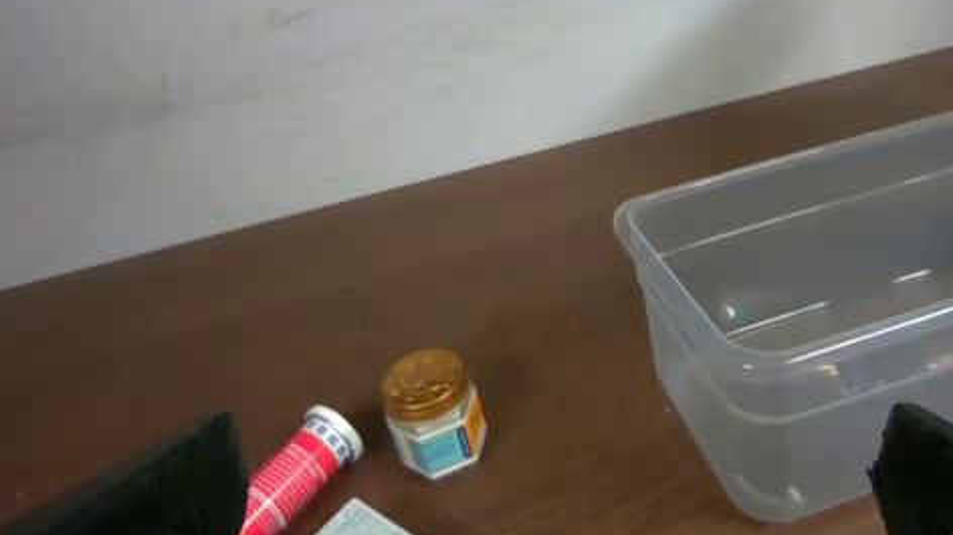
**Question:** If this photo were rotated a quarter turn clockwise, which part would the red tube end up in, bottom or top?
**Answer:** top

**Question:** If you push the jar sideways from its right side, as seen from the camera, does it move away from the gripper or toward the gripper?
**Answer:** away from the gripper

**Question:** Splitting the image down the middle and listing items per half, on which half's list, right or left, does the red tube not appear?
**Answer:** right

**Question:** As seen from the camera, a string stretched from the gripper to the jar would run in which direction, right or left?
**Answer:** left

